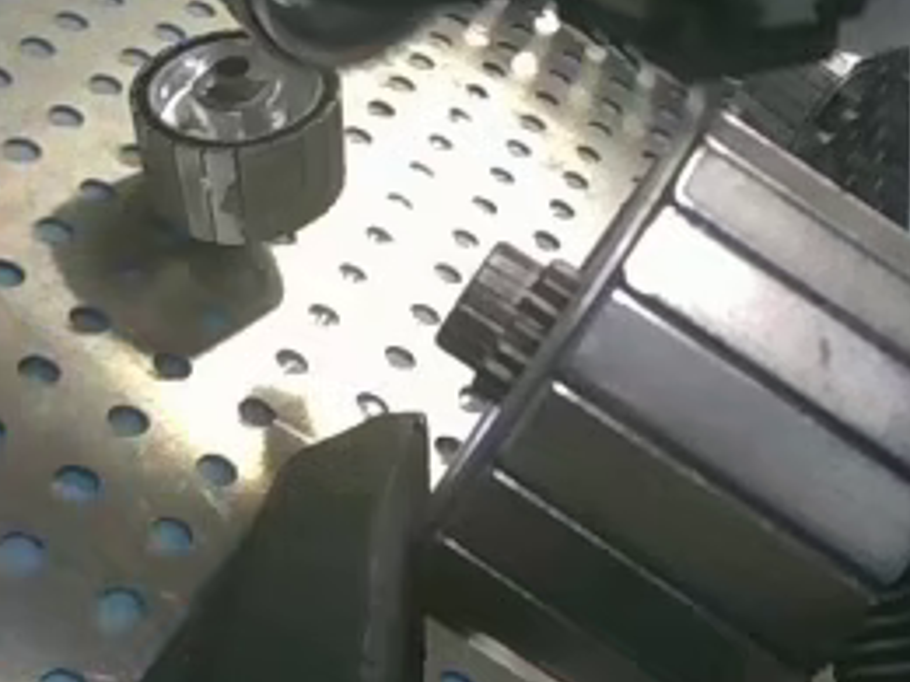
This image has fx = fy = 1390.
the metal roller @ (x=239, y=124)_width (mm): 33
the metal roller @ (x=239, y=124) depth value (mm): 220
